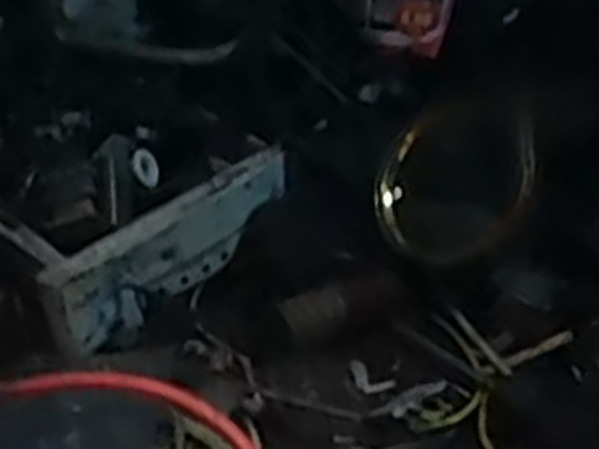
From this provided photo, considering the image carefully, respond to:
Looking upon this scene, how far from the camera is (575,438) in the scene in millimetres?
390

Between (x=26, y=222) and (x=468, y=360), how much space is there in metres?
0.201

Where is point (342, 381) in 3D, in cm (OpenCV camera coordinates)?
(1.8, 6.3, 46.1)

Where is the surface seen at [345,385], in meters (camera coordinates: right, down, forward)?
(0.019, 0.065, 0.458)

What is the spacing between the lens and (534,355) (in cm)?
43.5

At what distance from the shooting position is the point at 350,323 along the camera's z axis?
1.522 feet

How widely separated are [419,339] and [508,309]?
0.124 feet

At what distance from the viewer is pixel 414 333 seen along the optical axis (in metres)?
0.454

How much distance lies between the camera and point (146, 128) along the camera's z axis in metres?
0.549

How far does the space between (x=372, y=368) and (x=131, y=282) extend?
106mm

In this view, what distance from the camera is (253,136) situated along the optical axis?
541 mm

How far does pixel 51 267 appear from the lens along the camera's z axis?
474mm

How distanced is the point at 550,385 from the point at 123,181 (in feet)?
0.665

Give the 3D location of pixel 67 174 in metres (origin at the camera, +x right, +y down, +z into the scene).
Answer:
(-0.101, -0.021, 0.514)

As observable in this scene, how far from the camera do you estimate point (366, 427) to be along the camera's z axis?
16.58 inches

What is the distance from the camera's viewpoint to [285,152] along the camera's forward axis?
522 millimetres
